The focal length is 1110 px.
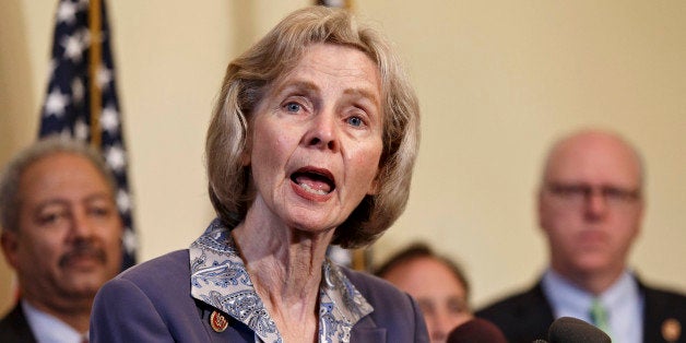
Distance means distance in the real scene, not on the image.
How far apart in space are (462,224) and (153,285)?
12.5 feet

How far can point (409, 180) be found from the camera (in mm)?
2621

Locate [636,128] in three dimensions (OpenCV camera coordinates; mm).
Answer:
(1652, -243, 6242)

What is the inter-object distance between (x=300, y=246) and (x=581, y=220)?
128 inches

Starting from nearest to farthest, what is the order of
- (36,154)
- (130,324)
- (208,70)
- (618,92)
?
(130,324) → (36,154) → (208,70) → (618,92)

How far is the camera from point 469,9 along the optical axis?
19.1 feet

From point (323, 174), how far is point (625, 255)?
3.53 m

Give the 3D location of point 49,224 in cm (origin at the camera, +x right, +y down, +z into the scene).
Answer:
(-112, 20, 422)

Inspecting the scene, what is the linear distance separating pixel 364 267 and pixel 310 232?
2.87 meters

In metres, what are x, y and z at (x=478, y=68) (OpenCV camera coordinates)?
(0.72, -0.55, 5.86)

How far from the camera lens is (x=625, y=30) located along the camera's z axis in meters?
6.27

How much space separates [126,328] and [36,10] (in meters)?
2.92

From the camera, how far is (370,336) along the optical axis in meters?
2.50

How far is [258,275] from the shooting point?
2.38 meters

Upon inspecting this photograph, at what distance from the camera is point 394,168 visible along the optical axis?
258 cm

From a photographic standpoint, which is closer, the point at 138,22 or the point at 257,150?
the point at 257,150

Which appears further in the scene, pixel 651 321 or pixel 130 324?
pixel 651 321

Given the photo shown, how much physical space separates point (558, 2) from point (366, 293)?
384cm

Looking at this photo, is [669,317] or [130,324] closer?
[130,324]

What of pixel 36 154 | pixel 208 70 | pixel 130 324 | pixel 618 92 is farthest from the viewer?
pixel 618 92

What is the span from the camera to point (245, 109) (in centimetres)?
246

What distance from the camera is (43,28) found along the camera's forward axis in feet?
15.4

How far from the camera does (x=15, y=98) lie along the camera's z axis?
4.55m
